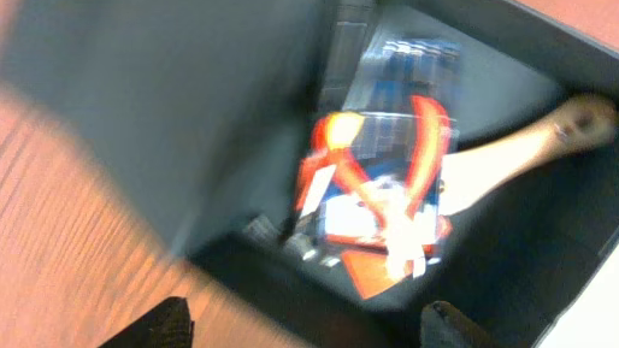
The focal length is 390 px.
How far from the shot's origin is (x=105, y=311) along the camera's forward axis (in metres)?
0.32

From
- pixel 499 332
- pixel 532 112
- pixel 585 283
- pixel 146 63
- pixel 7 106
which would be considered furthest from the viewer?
pixel 7 106

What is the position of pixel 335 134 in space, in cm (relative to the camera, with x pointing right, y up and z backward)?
(1.6, 2.4, -23.8)

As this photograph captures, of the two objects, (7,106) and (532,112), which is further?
(7,106)

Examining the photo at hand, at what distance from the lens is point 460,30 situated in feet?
0.80

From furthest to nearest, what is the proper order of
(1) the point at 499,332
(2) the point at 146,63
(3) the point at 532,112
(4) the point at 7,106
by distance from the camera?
(4) the point at 7,106 → (2) the point at 146,63 → (3) the point at 532,112 → (1) the point at 499,332

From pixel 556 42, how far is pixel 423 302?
174 mm

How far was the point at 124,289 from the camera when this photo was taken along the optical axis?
318mm

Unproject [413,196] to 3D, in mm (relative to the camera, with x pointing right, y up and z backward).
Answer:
(62, -14, -234)

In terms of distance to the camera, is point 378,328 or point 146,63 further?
point 146,63

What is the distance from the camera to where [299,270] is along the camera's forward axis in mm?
278

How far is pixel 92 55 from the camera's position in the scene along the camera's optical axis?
0.985ft

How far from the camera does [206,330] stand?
306 mm

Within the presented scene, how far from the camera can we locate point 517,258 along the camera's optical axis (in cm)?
24.0

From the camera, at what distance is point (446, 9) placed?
22.3 cm

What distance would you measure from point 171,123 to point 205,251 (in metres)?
0.10

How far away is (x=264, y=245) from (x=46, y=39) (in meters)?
0.24

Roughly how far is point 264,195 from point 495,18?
0.18 meters

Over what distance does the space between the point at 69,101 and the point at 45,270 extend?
147 millimetres

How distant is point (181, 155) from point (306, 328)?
0.15 metres

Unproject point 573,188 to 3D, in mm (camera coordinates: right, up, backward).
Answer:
(153, -8, -225)

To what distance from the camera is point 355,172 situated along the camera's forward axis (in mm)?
239

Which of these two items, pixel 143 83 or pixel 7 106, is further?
pixel 7 106
